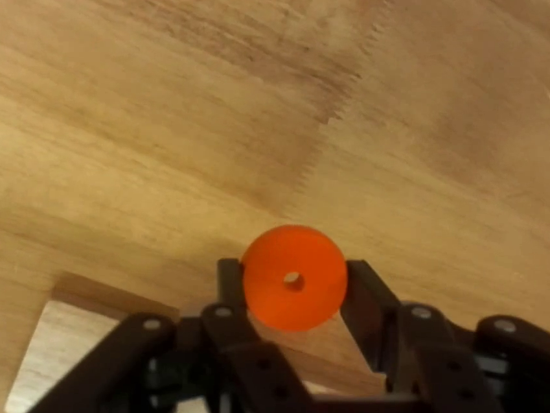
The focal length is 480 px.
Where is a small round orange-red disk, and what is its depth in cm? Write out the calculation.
Location: (294, 258)
Endpoints: (292, 225), (298, 331)
Size in pixels = sqrt((298 - 292)^2 + (331 - 225)^2) = 106 px
Physical size ≈ 3.6 cm
Distance = focal length * physical size / size in pixels = 480 * 3.6 / 106 = 16.3 cm
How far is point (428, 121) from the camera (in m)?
0.212
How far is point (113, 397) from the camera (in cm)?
9.4
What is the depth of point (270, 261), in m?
0.157
